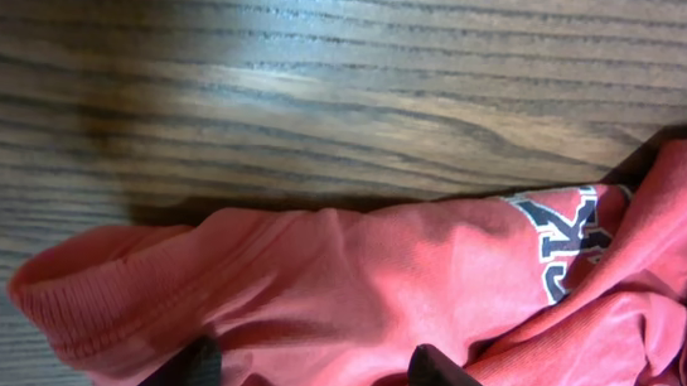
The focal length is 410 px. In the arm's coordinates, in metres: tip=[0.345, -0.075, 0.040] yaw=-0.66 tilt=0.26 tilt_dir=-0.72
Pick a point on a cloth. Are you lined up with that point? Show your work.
Cloth: at (353, 264)
Spot straight below the gripper: (300, 321)
Offset right in the image ≈ 0.017 m
Offset up in the image ≈ 0.011 m
Image right, in the arm's axes = (cos(yaw), sin(yaw)) = (cos(-0.66), sin(-0.66)) = (0.790, -0.613)
Image up, in the arm's axes = (-sin(yaw), cos(yaw)) = (0.613, 0.790)
Move = offset right × image right + offset up × image up = 0.017 × (0.790, -0.613) + 0.011 × (0.613, 0.790) = (0.020, -0.002) m
Goal = tip + move = (0.345, -0.075) + (0.020, -0.002) = (0.365, -0.077) m
Distance to move = √(0.020² + (-0.002)²) = 0.02010 m
Lined up (within 0.02 m)? 0.02010 ≥ 0.02, so no
